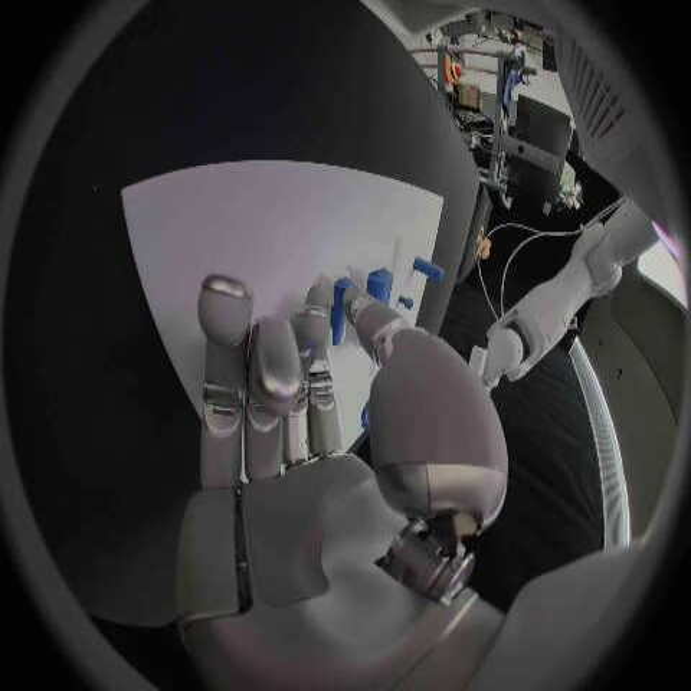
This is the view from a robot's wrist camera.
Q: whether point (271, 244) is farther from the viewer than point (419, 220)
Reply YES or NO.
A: NO.
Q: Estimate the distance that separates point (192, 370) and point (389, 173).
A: 21.1 cm.
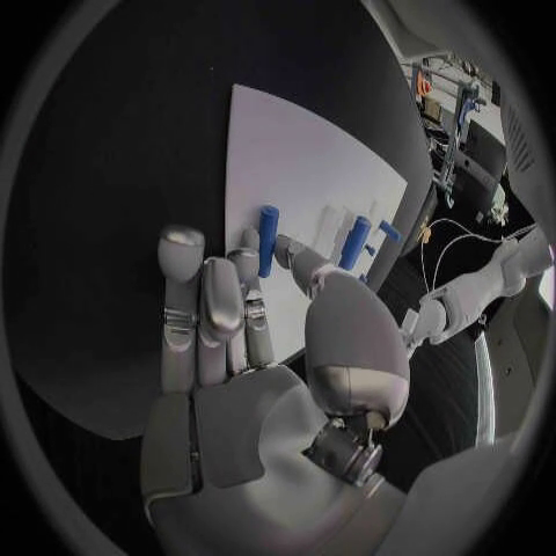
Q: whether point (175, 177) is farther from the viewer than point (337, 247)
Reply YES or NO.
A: NO.
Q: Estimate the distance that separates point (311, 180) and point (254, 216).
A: 6.0 cm.
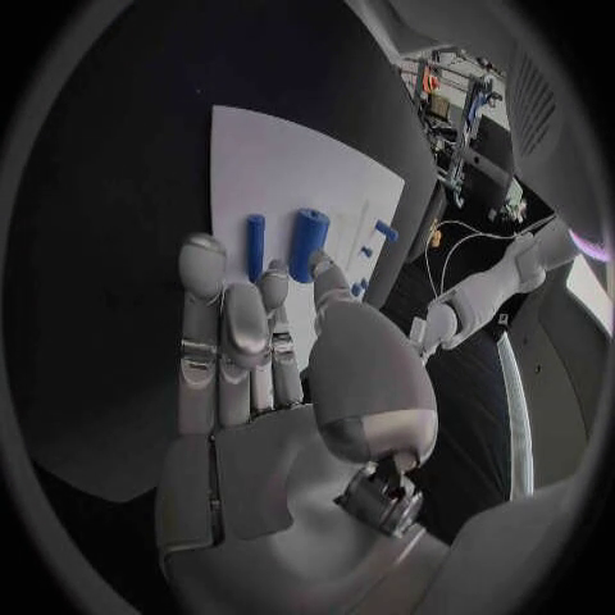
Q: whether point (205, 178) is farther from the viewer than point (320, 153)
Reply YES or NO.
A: NO.
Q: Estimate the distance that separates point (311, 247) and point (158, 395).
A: 21.5 cm.
